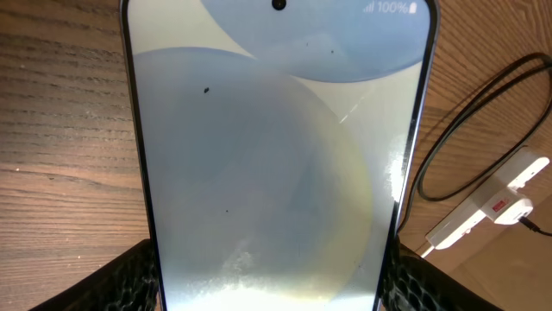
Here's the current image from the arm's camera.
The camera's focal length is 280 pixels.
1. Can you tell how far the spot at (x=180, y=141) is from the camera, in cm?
7.3
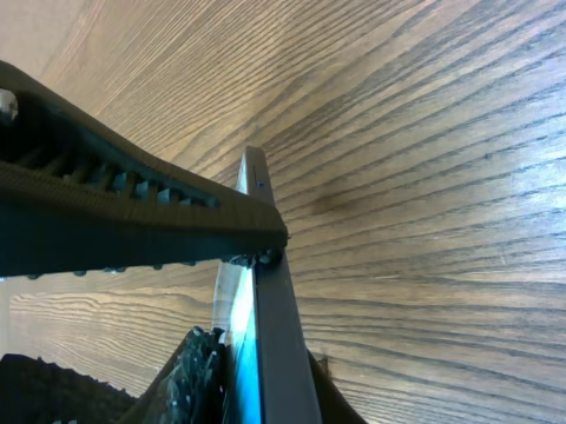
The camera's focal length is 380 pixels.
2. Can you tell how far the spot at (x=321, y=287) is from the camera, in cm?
21.4
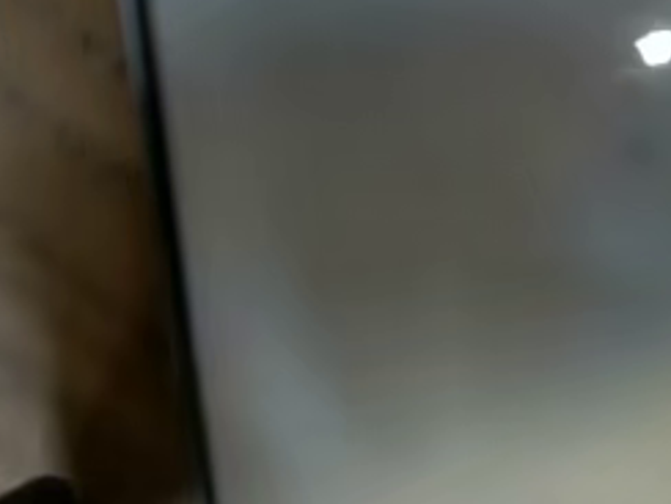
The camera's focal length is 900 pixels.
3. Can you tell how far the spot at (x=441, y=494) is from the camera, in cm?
10.9
